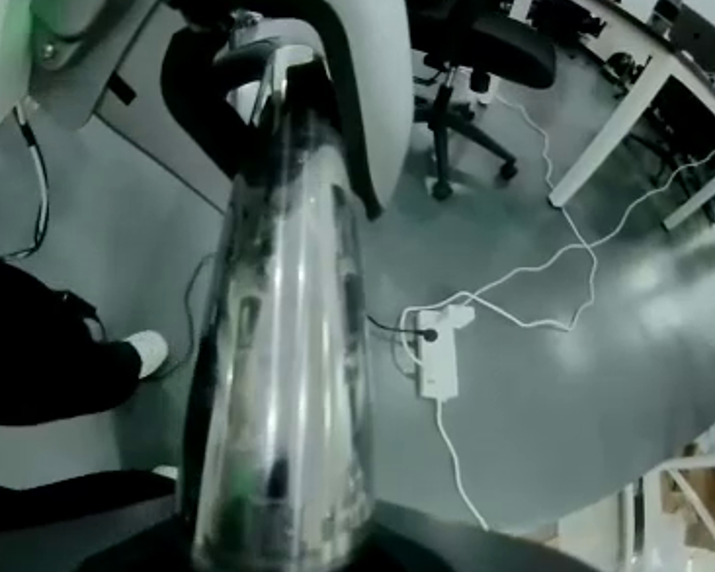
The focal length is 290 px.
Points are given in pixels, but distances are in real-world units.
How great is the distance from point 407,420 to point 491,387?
26.4cm

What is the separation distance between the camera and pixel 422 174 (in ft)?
3.832

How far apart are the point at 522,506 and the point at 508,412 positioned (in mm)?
253

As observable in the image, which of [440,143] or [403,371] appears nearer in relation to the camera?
[403,371]

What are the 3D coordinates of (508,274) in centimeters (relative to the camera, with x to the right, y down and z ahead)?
(50.1, -4.8, 99.7)

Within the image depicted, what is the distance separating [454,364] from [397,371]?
5.72 inches

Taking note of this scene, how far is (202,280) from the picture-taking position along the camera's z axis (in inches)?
31.60

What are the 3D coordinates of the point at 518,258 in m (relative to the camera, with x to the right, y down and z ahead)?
(0.564, -0.106, 1.050)

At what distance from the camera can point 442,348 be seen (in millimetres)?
765

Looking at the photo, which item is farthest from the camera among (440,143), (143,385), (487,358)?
(440,143)

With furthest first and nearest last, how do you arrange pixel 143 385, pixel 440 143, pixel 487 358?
1. pixel 440 143
2. pixel 487 358
3. pixel 143 385

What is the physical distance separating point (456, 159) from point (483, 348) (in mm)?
815

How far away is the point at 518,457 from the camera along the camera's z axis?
705mm

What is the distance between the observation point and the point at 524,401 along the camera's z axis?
78.8 centimetres

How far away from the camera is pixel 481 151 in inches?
52.46

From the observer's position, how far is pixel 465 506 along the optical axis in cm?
61.8

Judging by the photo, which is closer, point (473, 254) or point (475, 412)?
point (475, 412)

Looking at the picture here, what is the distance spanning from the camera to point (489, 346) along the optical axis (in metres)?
0.848

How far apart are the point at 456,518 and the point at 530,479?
243mm

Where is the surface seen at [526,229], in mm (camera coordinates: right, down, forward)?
(646, -225, 1138)

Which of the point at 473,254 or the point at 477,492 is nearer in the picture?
the point at 477,492

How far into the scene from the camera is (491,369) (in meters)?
0.815

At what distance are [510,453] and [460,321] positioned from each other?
0.378 metres
